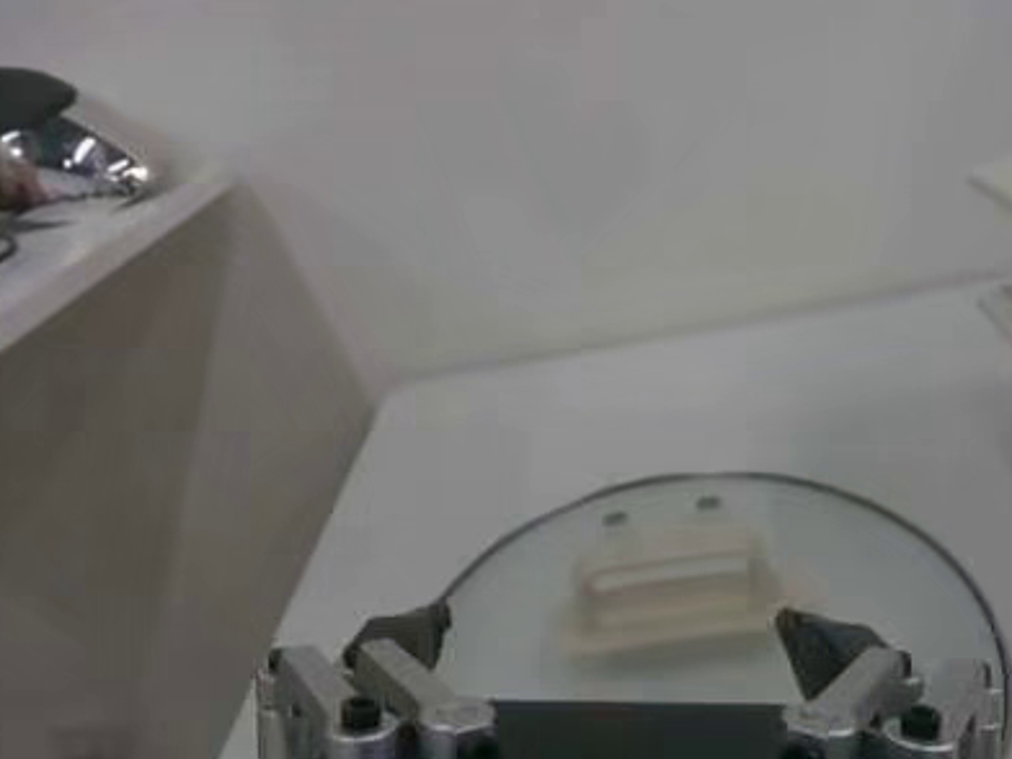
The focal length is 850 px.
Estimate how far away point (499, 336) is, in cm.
71.4
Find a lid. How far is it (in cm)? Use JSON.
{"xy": [618, 602], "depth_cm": 39.6}
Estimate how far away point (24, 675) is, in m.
0.932
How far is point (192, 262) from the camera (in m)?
0.688
